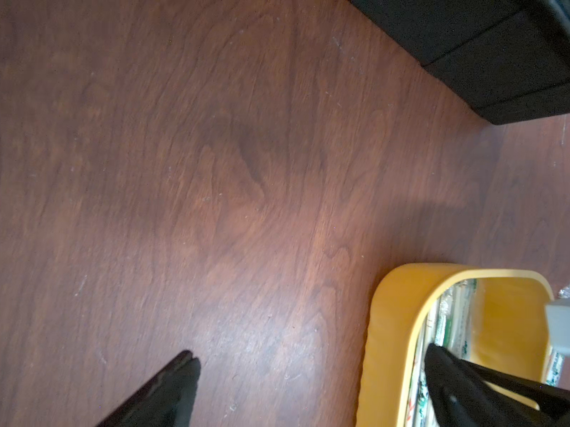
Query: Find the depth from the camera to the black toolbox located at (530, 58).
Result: 0.158 metres.
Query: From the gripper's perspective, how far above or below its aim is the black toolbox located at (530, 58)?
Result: 0.104 metres up.
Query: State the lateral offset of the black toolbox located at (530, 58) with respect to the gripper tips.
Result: 0.142 metres right.
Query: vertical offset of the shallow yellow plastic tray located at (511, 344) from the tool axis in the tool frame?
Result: 0.125 metres down.
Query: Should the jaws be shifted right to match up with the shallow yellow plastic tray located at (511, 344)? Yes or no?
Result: Yes.
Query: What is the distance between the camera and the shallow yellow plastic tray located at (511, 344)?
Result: 0.238 metres.
